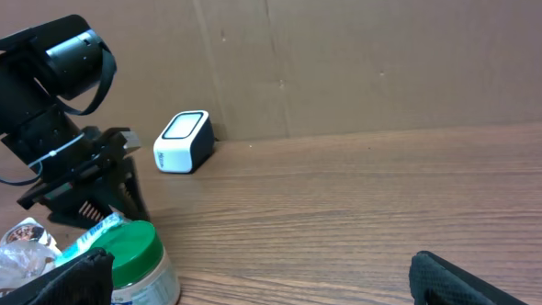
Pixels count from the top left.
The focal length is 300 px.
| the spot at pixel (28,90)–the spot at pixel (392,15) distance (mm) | 511 |
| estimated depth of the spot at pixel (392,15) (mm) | 497 |
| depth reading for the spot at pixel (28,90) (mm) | 260 |
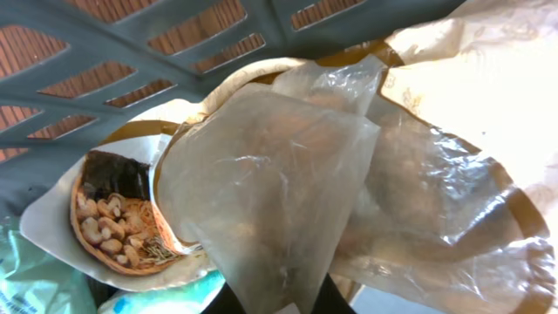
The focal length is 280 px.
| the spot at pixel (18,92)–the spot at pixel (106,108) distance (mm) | 32 |
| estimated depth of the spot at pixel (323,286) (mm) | 65 |
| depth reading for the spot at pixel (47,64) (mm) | 69 |
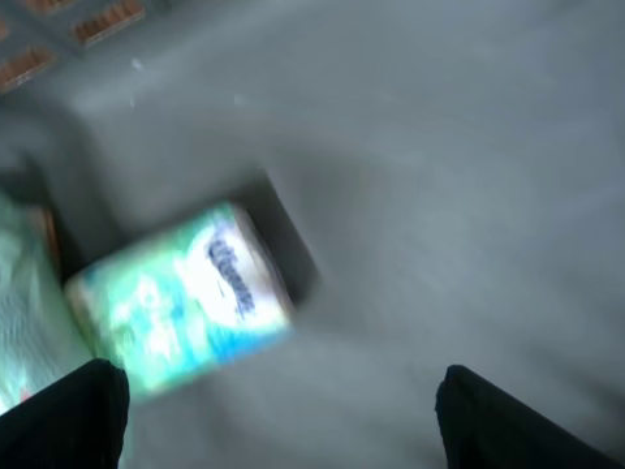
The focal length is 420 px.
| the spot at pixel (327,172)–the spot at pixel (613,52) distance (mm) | 118 |
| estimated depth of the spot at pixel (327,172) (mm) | 171 |
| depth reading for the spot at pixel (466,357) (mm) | 181 |
